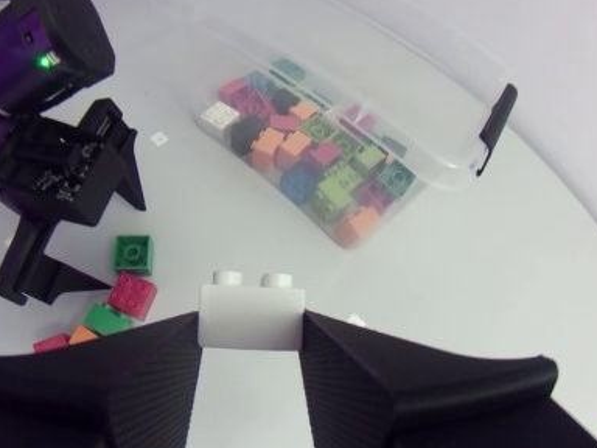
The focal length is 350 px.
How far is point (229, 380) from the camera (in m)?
0.27
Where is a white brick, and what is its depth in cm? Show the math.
Position in the image: (251, 325)
Opposite edges: (199, 309), (303, 313)
Apparent span = √((303 − 199)² + (313 − 309)²) = 104 px
Actual span ≈ 3.0 cm
Depth = focal length × actual span ÷ apparent span = 350 × 3.0 ÷ 104 = 10.1 cm
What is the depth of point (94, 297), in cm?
29.1
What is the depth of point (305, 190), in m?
0.32
